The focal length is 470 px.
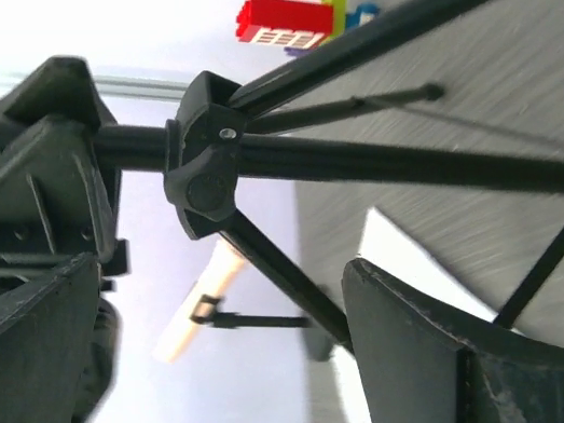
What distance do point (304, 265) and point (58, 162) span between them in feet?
2.137

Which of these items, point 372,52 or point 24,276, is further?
point 24,276

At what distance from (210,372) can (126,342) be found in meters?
0.151

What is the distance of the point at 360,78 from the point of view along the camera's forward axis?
611 millimetres

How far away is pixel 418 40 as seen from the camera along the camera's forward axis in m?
0.487

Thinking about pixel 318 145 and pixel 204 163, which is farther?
pixel 318 145

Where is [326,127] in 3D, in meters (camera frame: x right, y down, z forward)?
(0.064, -0.127, 0.721)

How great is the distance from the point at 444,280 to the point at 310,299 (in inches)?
10.02

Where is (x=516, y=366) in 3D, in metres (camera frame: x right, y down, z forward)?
(0.032, 0.021, 0.067)

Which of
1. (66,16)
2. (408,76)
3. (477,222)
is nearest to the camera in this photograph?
(477,222)

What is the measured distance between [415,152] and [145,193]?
68.8cm

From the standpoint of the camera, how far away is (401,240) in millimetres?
494

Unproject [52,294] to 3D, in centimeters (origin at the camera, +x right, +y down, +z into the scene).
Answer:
(-5.5, 2.0, 10.6)

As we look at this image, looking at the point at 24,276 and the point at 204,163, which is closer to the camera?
the point at 204,163

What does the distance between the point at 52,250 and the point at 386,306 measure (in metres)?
0.150

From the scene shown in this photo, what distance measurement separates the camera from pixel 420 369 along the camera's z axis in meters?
0.096

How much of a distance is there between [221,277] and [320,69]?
466mm

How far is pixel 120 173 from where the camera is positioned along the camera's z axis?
202mm

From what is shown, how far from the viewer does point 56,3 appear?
26.94 inches

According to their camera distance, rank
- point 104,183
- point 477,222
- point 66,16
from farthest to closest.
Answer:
point 66,16 → point 477,222 → point 104,183

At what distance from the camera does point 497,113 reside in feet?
1.238

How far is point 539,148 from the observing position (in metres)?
0.339

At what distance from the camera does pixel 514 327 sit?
1.138 feet
